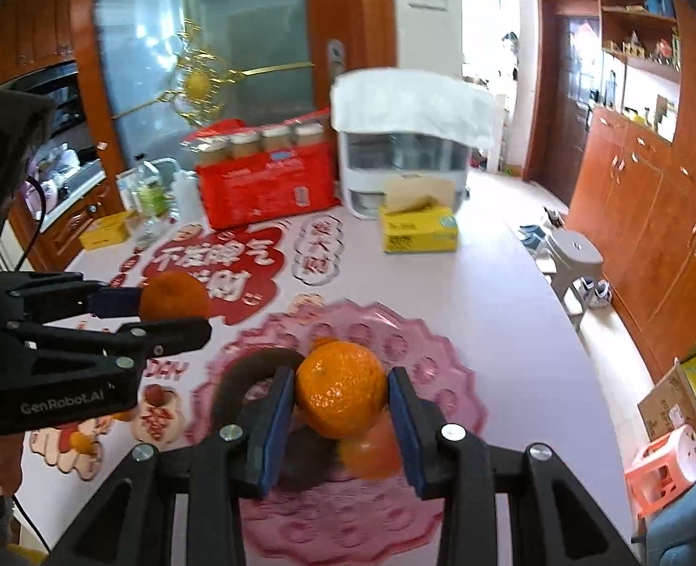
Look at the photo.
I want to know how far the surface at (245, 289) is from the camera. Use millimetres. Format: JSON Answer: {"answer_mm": 474}
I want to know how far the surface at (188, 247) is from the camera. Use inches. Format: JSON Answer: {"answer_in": 23.1}
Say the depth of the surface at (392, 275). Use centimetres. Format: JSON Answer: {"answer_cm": 48.3}
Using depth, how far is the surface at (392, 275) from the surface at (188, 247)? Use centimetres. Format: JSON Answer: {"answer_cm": 43.2}
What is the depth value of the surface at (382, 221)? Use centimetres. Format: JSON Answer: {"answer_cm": 51.9}
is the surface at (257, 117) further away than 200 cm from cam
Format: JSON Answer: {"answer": false}
